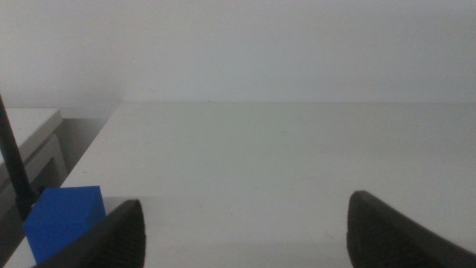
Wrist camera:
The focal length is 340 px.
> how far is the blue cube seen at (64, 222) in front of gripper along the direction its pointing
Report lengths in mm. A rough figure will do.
145 mm
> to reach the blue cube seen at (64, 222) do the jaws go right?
nope
